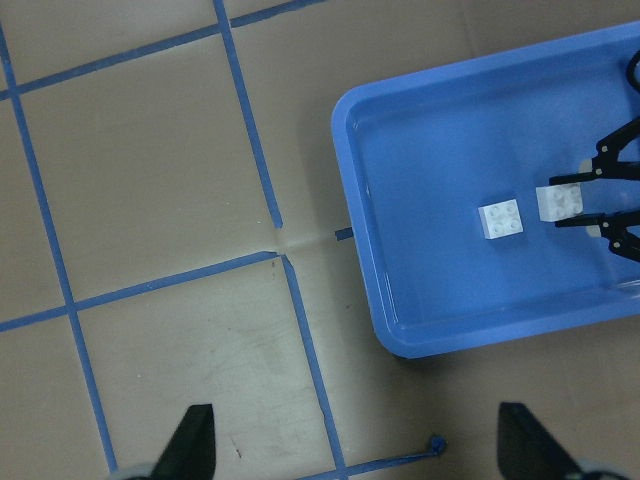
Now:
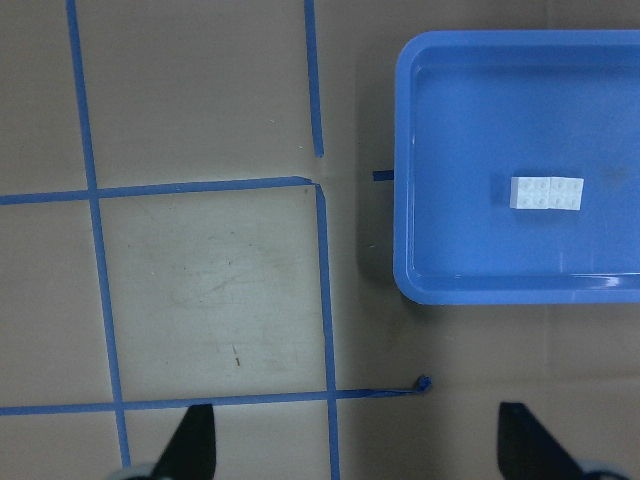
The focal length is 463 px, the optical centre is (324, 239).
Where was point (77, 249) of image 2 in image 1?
[64, 365]
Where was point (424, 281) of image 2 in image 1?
[411, 333]
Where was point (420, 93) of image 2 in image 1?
[364, 146]
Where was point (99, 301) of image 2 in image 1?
[92, 414]
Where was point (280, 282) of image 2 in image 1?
[266, 361]
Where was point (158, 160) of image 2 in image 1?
[126, 263]
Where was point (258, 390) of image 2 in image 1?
out of view
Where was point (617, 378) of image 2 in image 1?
out of view
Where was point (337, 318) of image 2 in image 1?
[331, 388]
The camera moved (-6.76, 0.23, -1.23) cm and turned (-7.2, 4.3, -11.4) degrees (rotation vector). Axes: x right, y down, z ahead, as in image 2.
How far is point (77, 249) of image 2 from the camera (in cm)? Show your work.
Same point in image 1: (64, 365)
Lens distortion: small
With the camera's turn undone = (64, 365) rotated by (7.2, -4.3, 11.4) degrees = (7, 251)
Parallax in x = 7 - 77 = -70 px
Pixels from centre = 7 - 324 = -317 px
Depth = (focal length × move right - pixels from centre × move ahead) / parallax = (463 × (-6.76) - (-317) × (-1.23)) / (-70) = (-3129.88 - 389.91) / (-70) = -3519.79 / (-70) = 50.3 cm
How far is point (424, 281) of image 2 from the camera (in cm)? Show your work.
Same point in image 1: (411, 333)
Lens distortion: small
With the camera's turn undone = (411, 333) rotated by (7.2, -4.3, 11.4) degrees = (360, 285)
Parallax in x = 360 - 424 = -64 px
Pixels from centre = 360 - 324 = 36 px
Depth = (focal length × move right - pixels from centre × move ahead) / parallax = (463 × (-6.76) - 36 × (-1.23)) / (-64) = (-3129.88 - (-44.28)) / (-64) = -3085.6 / (-64) = 48.2 cm
